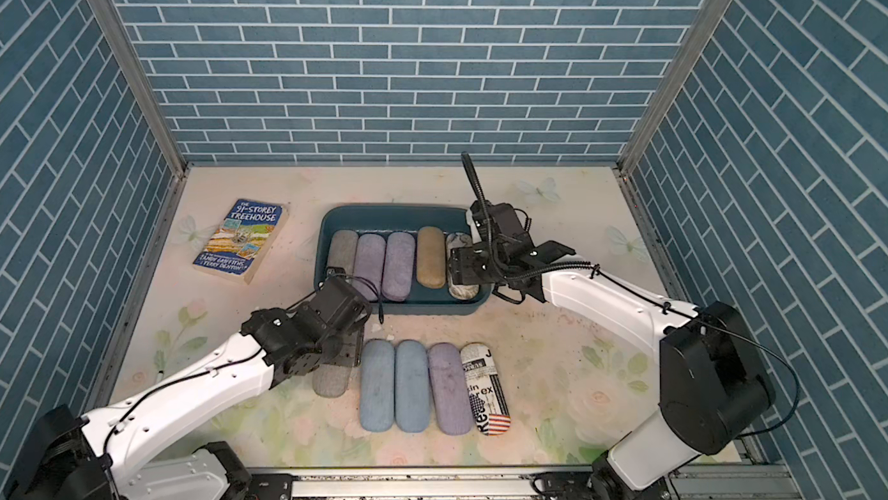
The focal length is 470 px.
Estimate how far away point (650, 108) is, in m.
1.133
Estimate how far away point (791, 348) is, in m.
0.769
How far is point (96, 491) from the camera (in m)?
0.387
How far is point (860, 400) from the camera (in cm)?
66.0
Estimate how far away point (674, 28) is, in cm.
98.0
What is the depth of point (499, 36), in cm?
99.0
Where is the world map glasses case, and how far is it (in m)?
(462, 291), 0.966 m
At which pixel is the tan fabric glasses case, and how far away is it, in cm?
(430, 240), 105.3 cm
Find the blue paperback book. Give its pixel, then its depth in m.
(240, 243), 1.043 m
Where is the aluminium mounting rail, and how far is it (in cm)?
(737, 499), 77.4 cm
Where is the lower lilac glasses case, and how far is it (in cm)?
(455, 412), 81.1 cm
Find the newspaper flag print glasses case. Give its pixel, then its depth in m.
(487, 399), 0.826 m
